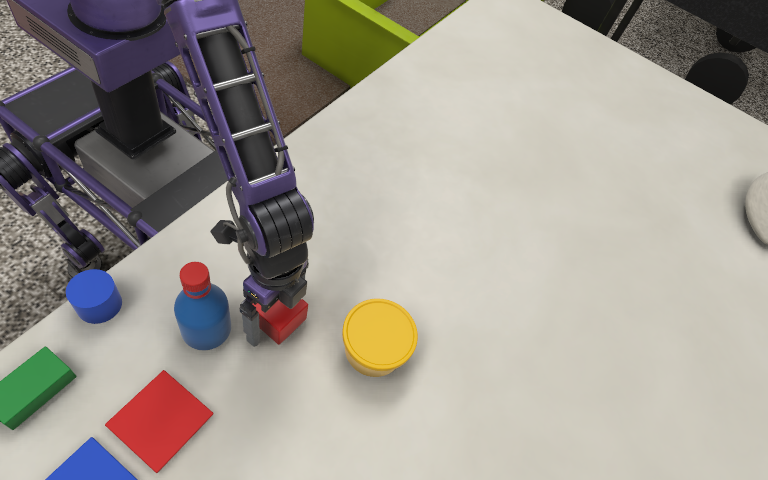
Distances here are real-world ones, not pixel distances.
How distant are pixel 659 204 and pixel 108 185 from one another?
1.20m

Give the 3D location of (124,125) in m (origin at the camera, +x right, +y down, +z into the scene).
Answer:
(-0.534, -0.236, 1.093)

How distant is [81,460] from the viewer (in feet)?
2.13

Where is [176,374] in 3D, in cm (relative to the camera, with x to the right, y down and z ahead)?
(-28.6, 18.6, 73.3)

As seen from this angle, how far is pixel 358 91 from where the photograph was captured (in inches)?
44.24

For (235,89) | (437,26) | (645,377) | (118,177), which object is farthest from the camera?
(437,26)

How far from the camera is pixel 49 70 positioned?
2.01m

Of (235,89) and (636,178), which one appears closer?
(235,89)

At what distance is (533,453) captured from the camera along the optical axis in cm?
76.1

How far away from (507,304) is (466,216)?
186 mm

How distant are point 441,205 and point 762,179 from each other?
710mm

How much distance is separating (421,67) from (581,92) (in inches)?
15.38

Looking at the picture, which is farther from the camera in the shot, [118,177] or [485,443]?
[118,177]

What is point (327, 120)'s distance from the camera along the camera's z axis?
105.9cm

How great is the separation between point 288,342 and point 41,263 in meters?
1.19

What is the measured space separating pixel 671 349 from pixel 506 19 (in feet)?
3.00

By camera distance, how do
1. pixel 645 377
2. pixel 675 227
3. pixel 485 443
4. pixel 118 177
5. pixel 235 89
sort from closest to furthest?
pixel 235 89, pixel 485 443, pixel 645 377, pixel 675 227, pixel 118 177

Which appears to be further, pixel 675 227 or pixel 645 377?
pixel 675 227

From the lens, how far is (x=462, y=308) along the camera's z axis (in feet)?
2.87

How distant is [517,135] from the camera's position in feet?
3.73

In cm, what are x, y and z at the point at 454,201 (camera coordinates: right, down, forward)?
(13.3, -7.2, 100.0)

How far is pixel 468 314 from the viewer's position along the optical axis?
2.853 ft

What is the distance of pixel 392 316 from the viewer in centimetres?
77.5
